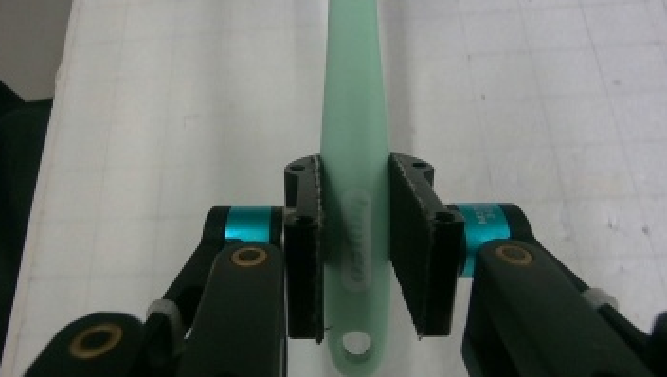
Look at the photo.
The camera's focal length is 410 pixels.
**Distance of the surface at 370,309 relative to the surface at 614,148? Give it in m.**
Estimated: 0.114m.

**What's the range from the camera to the surface at 614,148? Give it in m.**
0.148m or so.

**the depth at the surface at 309,247? Give it in m.**
Roughly 0.073m.

**Which one's nearer, the surface at 370,309 or the surface at 167,31?**
The nearer one is the surface at 370,309.

**closer to camera: the surface at 470,35 or the surface at 472,245?**
The surface at 472,245, I think.

**Report the depth value at the surface at 160,228. Give it in m.**
Close to 0.146m.

